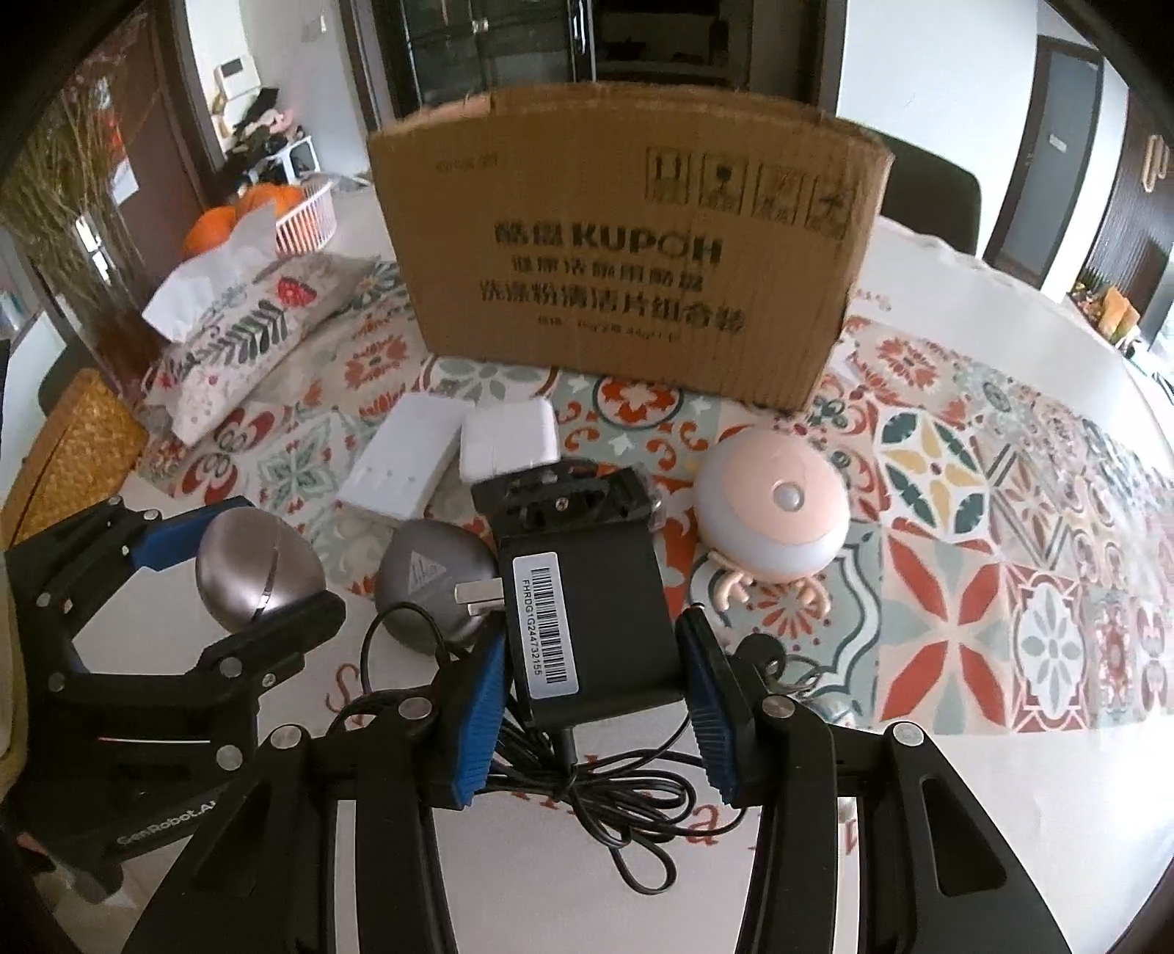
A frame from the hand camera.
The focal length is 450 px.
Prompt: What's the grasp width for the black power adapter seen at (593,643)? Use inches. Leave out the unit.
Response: 1.5

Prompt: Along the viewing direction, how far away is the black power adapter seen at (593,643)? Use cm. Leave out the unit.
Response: 10.3

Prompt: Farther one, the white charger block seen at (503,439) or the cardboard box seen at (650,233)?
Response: white charger block

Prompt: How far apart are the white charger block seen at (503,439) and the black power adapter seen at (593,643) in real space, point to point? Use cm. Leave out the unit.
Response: 11.6

